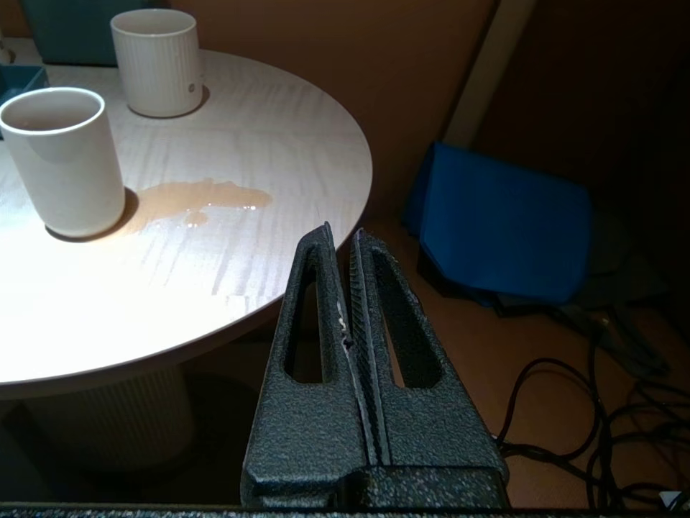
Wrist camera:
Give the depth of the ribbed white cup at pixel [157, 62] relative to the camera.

approx. 0.481 meters

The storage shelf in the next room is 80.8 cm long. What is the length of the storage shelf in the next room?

80.8 cm

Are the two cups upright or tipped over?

Both upright

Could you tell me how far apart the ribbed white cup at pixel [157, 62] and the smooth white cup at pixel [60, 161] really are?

approx. 0.226 meters

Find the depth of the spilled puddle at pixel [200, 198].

approx. 0.419 meters

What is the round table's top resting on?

The tabletop is resting on a thick, ribbed pedestal base.

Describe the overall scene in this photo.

A dark gripper points toward a round, light-coloured table holding two pale cups and a patch of spilled liquid. To the right, a blue item sits in a dim area near the floor, with black cables lying nearby.

